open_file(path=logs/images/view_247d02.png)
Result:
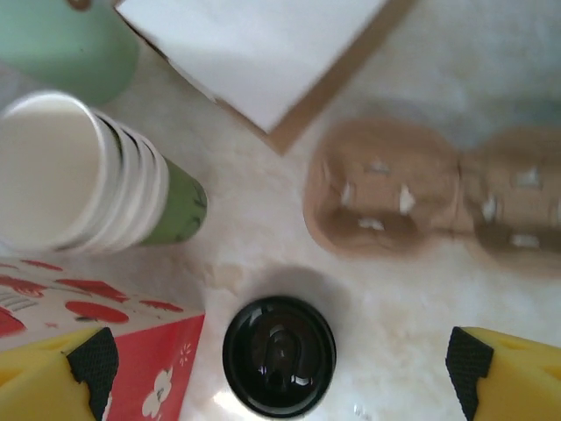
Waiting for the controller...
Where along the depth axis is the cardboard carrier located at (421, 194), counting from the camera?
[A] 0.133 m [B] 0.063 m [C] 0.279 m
[C]
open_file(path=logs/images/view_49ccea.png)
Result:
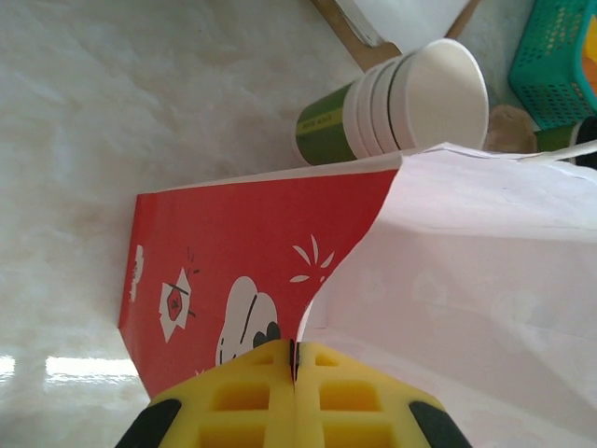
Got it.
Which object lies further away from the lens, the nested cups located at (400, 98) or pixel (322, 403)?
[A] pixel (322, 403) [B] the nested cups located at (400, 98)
[B]
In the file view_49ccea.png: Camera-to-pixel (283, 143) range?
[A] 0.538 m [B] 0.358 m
[B]
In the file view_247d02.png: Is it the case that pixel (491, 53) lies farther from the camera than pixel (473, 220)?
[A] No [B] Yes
[B]
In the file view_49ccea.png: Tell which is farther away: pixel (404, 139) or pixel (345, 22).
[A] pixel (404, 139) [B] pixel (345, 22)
[B]
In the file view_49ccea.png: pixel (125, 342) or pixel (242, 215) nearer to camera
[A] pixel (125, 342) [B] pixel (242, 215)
[B]
